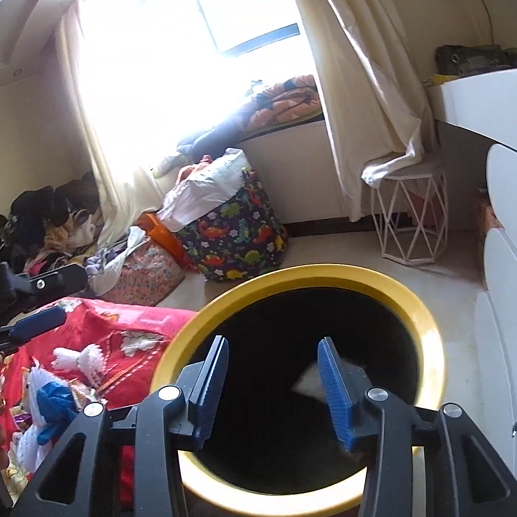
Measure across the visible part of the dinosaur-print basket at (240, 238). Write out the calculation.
Actual size ≈ 48.9 cm
Opposite edges: (192, 261), (273, 210)
Apparent size = √((273 - 192)² + (261 - 210)²) = 96 px
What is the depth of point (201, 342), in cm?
28.6
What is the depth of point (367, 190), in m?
1.07
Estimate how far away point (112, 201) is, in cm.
150.5
